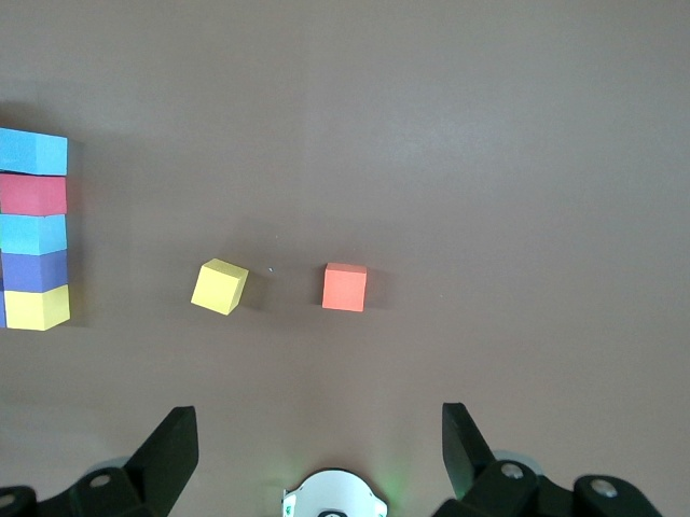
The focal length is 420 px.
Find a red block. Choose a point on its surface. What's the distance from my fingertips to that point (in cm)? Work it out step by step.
Where the fingertips would meet: at (320, 411), depth: about 16.4 cm
Red block: at (25, 194), depth: about 61.3 cm
Forward = object depth - fingertip depth = 61.3 - 16.4 = 44.9 cm
Right of the fingertips: about -46.7 cm
Down from the fingertips: about -15.8 cm
Distance = sqrt(forward^2 + right^2 + down^2) = sqrt(44.9^2 + (-46.7)^2 + (-15.8)^2) = 66.7 cm
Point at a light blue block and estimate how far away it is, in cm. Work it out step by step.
Pixel: (29, 153)
Opposite edges: (30, 174), (35, 133)
Apparent size = sqrt((35 - 30)^2 + (174 - 133)^2) = 41 px
Real size: about 5.9 cm
Depth = focal length * real size / apparent size = 420 * 5.9 / 41 = 60.4 cm
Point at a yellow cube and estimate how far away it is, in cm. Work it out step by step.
Pixel: (221, 280)
Opposite edges: (211, 309), (227, 263)
Apparent size = sqrt((227 - 211)^2 + (309 - 263)^2) = 49 px
Real size: about 7.6 cm
Depth = focal length * real size / apparent size = 420 * 7.6 / 49 = 65.1 cm
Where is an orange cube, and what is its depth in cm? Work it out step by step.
Pixel: (346, 279)
Opposite edges: (325, 285), (364, 289)
Apparent size = sqrt((364 - 325)^2 + (289 - 285)^2) = 39 px
Real size: about 6.0 cm
Depth = focal length * real size / apparent size = 420 * 6.0 / 39 = 64.6 cm
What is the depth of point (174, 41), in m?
0.622
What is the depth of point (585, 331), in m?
0.685
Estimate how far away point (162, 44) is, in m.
0.624
